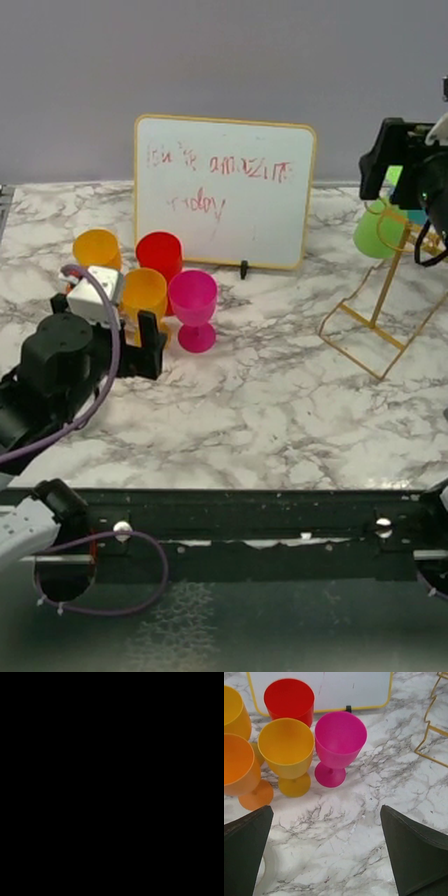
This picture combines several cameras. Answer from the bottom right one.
1. What's the 3D distance the worktop at (370,812) to point (300,817)?
The distance from the worktop at (370,812) to point (300,817) is 0.161 m.
2. Point (435,692) and point (435,776): distance?
A string stretched from point (435,692) to point (435,776) would measure 0.303 m.
3. point (361,880) or point (435,776) nearer to camera
In the comparison between point (361,880) and point (435,776), the closer to the camera is point (361,880).
4. The worktop at (370,812) — depth?
The distance between the lens and the worktop at (370,812) is 0.424 m.
5. What distance is there between point (340,823) and point (354,825)?
The Euclidean distance from point (340,823) to point (354,825) measures 0.030 m.
6. In three-dimensional space, how far apart are point (361,880) and point (359,783)?
Point (361,880) and point (359,783) sit about 0.213 m from each other.
